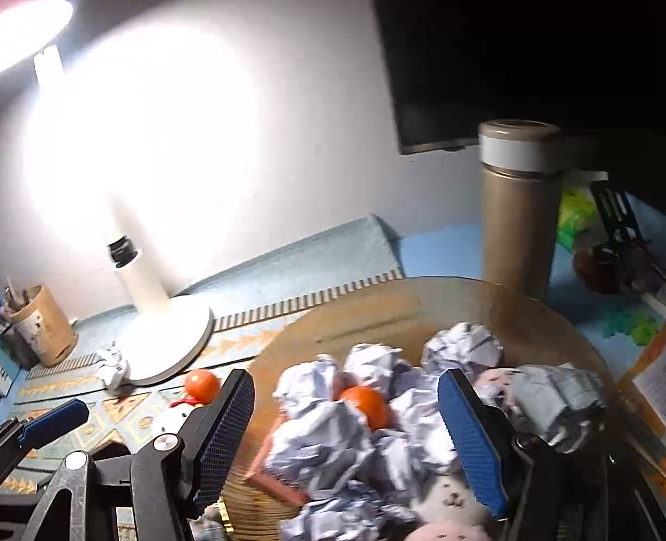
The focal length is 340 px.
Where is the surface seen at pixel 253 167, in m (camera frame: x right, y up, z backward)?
(-0.103, 0.134, -0.413)

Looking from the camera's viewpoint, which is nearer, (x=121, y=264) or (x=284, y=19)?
(x=284, y=19)

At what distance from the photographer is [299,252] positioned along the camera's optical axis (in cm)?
47.6

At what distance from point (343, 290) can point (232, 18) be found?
0.375 metres

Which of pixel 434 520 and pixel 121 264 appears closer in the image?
pixel 434 520

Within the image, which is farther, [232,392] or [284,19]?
[284,19]

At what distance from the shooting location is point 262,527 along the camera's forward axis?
158mm

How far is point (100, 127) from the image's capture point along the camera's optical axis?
340mm

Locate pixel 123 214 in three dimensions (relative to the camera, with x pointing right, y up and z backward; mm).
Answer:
(-303, 84, -412)

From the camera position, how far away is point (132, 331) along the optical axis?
42.0 cm

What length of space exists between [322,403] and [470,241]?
35.2 centimetres

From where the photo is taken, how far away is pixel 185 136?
0.375 m

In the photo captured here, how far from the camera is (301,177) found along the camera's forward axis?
428 millimetres

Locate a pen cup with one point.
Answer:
[41,327]

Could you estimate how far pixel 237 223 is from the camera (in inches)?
17.70

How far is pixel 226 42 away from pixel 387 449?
0.442 metres

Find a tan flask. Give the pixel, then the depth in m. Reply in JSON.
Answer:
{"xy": [519, 207], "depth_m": 0.222}

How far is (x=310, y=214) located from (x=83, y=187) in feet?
1.135

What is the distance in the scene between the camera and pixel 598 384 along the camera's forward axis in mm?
145
